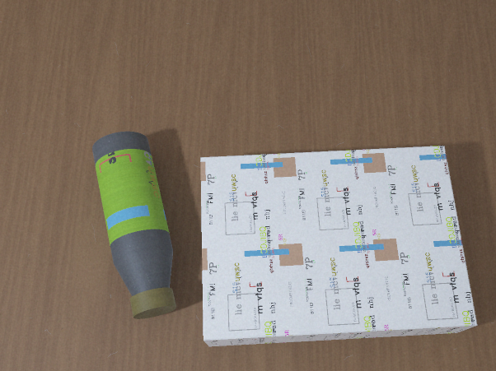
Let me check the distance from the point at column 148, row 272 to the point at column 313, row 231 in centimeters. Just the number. 11.7
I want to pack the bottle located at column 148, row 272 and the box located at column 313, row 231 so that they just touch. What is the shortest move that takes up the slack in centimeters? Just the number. 2.1
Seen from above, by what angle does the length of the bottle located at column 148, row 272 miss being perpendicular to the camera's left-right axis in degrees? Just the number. 11
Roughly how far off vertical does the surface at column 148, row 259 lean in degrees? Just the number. 65
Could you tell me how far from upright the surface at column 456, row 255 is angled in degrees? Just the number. 90
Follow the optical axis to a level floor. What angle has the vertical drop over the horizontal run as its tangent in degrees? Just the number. 68
